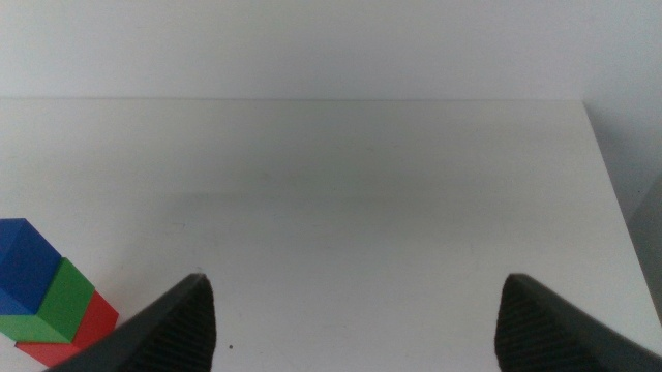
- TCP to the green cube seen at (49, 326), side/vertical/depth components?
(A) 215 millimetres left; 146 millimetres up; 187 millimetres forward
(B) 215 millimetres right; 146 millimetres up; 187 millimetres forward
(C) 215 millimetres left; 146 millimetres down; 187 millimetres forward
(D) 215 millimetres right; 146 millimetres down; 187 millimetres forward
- (C) 215 millimetres left; 146 millimetres down; 187 millimetres forward
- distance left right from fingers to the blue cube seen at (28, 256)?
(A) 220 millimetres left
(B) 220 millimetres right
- (A) 220 millimetres left
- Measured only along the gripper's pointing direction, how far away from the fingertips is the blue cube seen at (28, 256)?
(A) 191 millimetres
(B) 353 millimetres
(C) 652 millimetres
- (A) 191 millimetres
